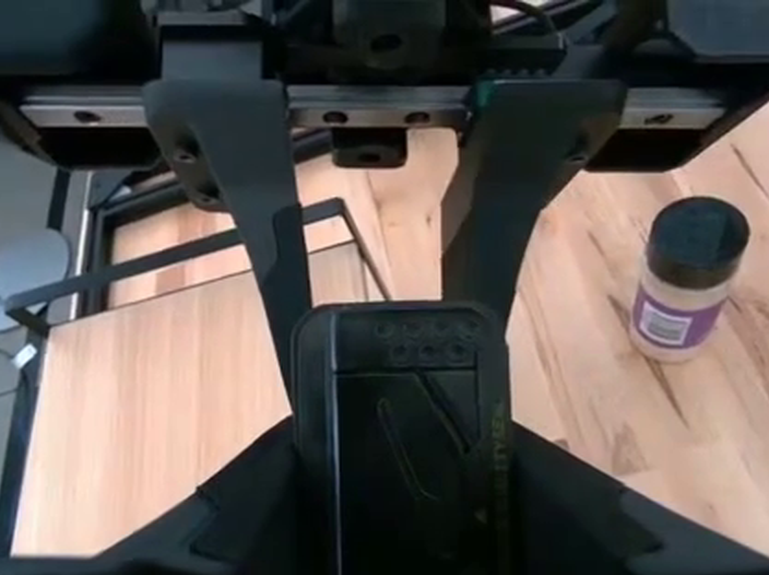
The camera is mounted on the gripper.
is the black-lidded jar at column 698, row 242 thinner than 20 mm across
no
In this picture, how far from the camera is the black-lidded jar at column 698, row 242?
0.298 m
